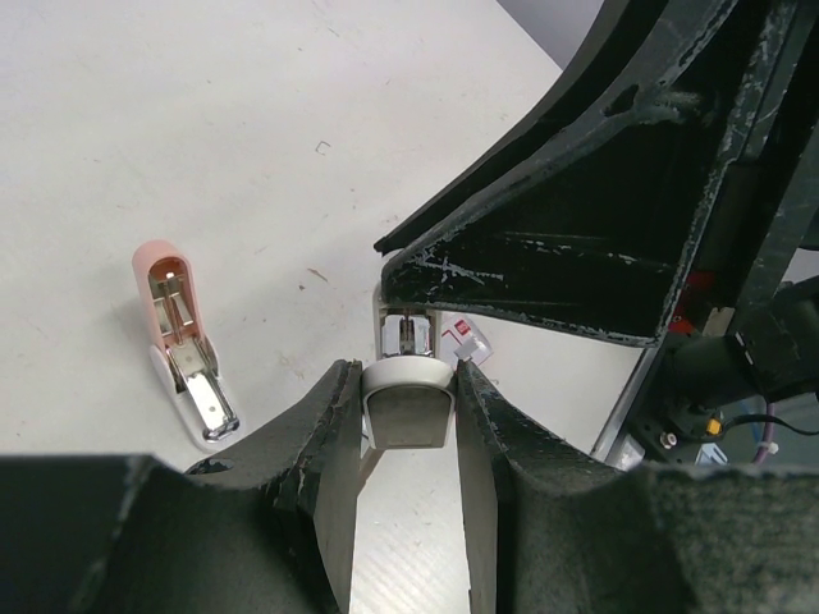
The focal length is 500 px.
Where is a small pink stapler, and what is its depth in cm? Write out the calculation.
Position in the image: (183, 357)
Endpoints: (152, 355), (206, 338)
Size in the image = √((206 − 152)² + (355 − 338)²) = 57 px
True size ≈ 2.7 cm
Depth = focal length × true size / size in the image = 500 × 2.7 / 57 = 23.7 cm
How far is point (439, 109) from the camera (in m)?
0.485
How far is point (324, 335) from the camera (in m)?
0.324
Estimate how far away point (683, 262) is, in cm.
12.7
